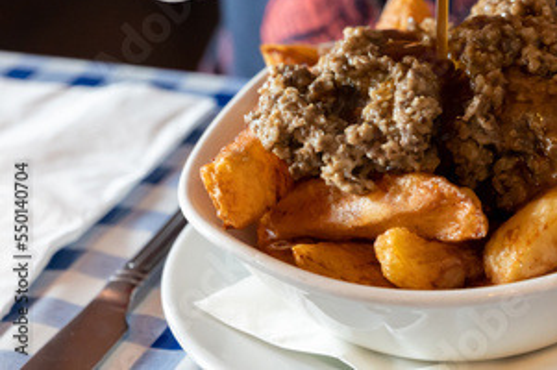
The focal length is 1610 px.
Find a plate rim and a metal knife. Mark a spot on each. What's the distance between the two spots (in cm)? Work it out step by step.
Plate rim: at (317, 361), depth ~ 48.4 cm
Metal knife: at (106, 309), depth ~ 51.6 cm
Difference in the image plane ~ 7.1 cm
Depth difference = 51.6 - 48.4 = 3.2 cm
Distance = sqrt(difference in the image plane**2 + depth difference**2) = sqrt(7.1**2 + 3.2**2) = 7.8 cm
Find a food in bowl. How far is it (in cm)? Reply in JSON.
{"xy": [432, 271], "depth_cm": 44.9}
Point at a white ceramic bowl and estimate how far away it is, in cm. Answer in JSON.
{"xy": [465, 306], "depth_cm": 43.8}
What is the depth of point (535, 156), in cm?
47.7
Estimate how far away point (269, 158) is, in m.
0.482
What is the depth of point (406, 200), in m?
0.460
